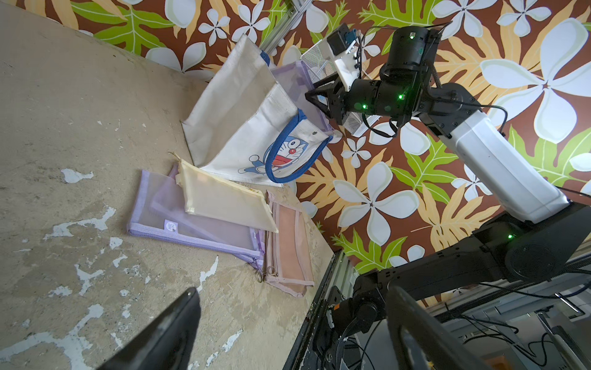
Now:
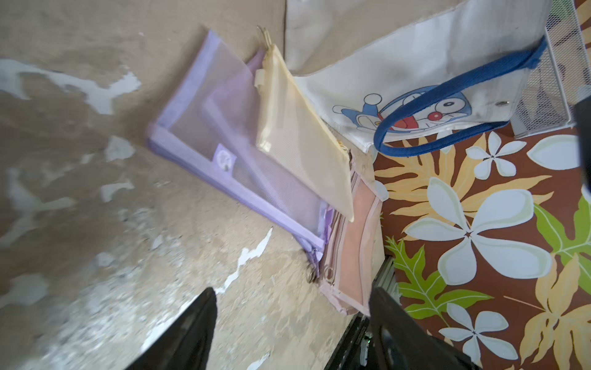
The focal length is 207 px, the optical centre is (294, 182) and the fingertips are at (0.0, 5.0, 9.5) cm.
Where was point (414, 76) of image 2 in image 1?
[264, 140]
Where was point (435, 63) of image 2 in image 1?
[269, 130]
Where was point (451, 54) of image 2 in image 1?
[272, 124]
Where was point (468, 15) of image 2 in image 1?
[266, 110]
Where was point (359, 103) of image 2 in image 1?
[249, 162]
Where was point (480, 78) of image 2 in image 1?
[290, 129]
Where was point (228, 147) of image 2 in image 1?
[171, 219]
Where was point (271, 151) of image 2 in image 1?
[197, 211]
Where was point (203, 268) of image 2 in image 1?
[178, 287]
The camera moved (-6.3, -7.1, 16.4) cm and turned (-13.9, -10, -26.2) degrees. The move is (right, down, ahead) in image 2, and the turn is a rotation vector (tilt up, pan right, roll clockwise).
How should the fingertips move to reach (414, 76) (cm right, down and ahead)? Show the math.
Match in image 1: (264, 140)
Lens distortion: small
Corrected for the turn = (264, 140) rotated by (13.9, 10, 26.2) degrees = (334, 84)
Parallax in x = 334 - 414 = -80 px
Pixels from centre = 334 - 294 = 40 px
Depth = (focal length * move right - pixels from centre * move ahead) / parallax = (207 * (-6.3) - 40 * 16.4) / (-80) = (-1304.1 - 656) / (-80) = -1960.1 / (-80) = 24.5 cm
Right of the camera: about 14.2 cm
Down from the camera: about -11.8 cm
Offset = (right, down, depth) - fingertips = (14.2, -11.8, 24.5) - (0.0, 5.0, 9.5) = (14.2, -16.8, 15.0) cm
Between the fingers? no
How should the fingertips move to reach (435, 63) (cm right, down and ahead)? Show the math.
Match in image 1: (269, 130)
Lens distortion: small
Corrected for the turn = (269, 130) rotated by (13.9, 10, 26.2) degrees = (344, 75)
Parallax in x = 344 - 435 = -91 px
Pixels from centre = 344 - 294 = 50 px
Depth = (focal length * move right - pixels from centre * move ahead) / parallax = (207 * (-6.3) - 50 * 16.4) / (-91) = (-1304.1 - 820) / (-91) = -2124.1 / (-91) = 23.3 cm
Right of the camera: about 15.9 cm
Down from the camera: about -12.6 cm
Offset = (right, down, depth) - fingertips = (15.9, -12.6, 23.3) - (0.0, 5.0, 9.5) = (15.9, -17.6, 13.8) cm
Between the fingers? no
